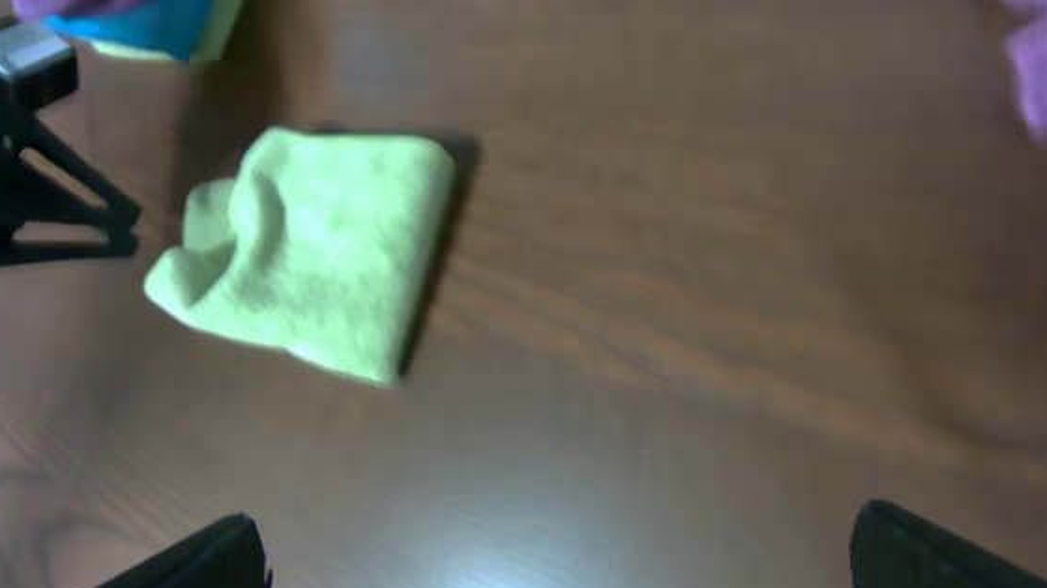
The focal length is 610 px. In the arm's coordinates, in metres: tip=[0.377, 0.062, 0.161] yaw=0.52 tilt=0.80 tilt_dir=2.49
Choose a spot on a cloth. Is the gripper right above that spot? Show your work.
Cloth: pixel (293, 274)
Going straight down, the gripper lands at: (700, 533)
Gap right in the image ≈ -0.204 m
Gap up in the image ≈ 0.131 m
Image right, in the arm's axes = (cos(yaw), sin(yaw)) = (cos(0.52), sin(0.52)) = (0.868, 0.497)
Image up, in the arm's axes = (-sin(yaw), cos(yaw)) = (-0.497, 0.868)
Move = gap right × image right + gap up × image up = -0.204 × (0.868, 0.497) + 0.131 × (-0.497, 0.868) = (-0.242, 0.012) m
New position = tip + move = (0.377, 0.062) + (-0.242, 0.012) = (0.135, 0.074) m
Length of the move = √((-0.242)² + 0.012²) = 0.242 m
Lined up (within 0.02 m)? 0.242 ≥ 0.02, so no
